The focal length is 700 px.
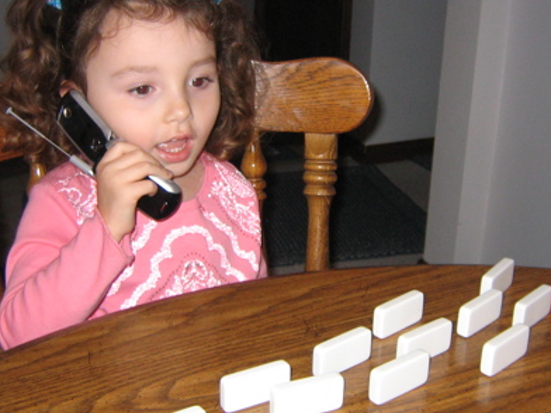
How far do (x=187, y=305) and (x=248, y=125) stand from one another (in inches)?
18.2

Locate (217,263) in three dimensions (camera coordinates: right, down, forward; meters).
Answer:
(-0.09, 0.09, 1.09)

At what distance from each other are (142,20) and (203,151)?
0.29 meters

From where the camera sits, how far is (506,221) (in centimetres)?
205

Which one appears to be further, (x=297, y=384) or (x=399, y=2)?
(x=399, y=2)

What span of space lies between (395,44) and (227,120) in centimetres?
253

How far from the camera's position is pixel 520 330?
2.07ft

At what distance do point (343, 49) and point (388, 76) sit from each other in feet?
1.12

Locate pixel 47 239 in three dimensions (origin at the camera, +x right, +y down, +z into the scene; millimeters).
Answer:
(-301, 43, 929)

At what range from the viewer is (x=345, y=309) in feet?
2.34

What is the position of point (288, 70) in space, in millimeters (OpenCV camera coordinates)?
(20, -204, 1039)

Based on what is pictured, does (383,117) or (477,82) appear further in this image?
(383,117)

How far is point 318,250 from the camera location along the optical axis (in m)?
1.07

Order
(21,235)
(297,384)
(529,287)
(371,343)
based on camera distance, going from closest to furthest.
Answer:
(297,384) → (371,343) → (529,287) → (21,235)

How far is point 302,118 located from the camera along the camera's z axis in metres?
1.05

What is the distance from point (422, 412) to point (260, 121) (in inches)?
24.0

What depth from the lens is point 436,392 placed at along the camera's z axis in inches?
23.1

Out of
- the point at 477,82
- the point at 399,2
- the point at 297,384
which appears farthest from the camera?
the point at 399,2

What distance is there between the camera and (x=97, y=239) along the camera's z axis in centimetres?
83

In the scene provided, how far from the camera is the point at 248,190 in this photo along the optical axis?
1158 mm

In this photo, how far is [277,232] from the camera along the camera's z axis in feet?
9.23

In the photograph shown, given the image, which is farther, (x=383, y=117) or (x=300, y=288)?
(x=383, y=117)

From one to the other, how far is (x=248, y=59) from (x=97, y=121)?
30cm
